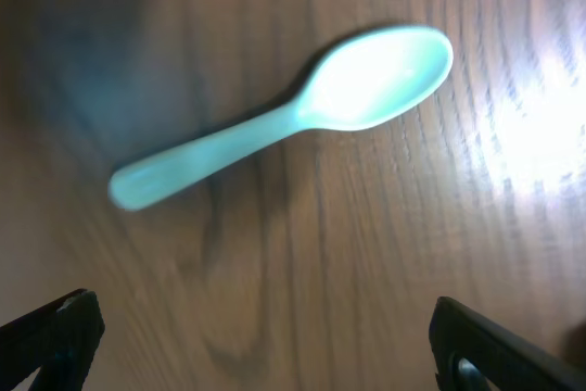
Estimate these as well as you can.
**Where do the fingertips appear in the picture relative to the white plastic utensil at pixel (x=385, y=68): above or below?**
below

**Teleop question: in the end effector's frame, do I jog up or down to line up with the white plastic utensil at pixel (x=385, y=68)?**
up

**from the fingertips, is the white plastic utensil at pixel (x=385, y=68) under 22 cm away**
yes

